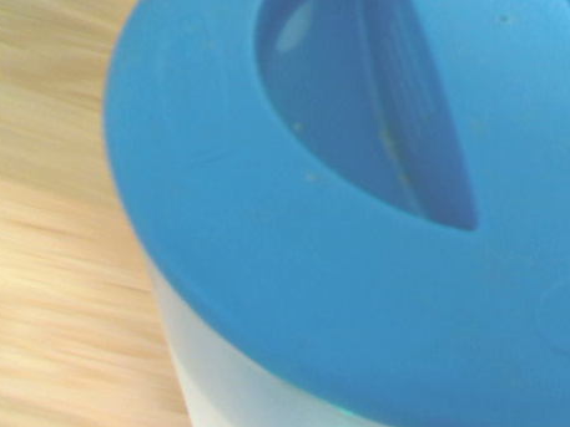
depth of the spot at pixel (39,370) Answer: approx. 15.1 inches
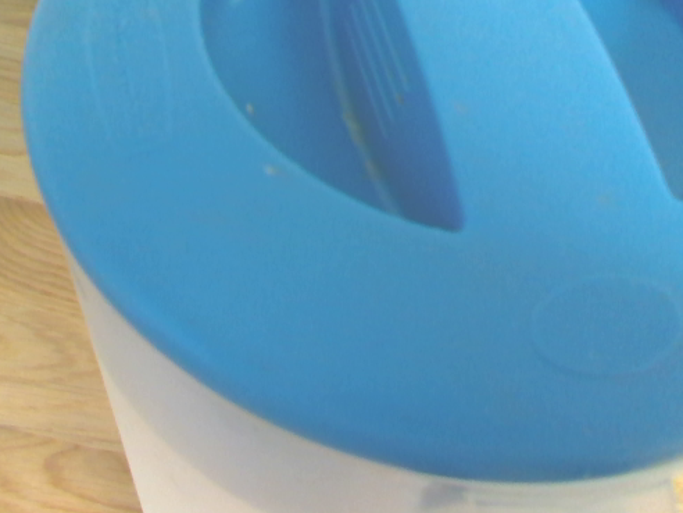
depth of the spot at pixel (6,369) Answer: approx. 13.3 inches
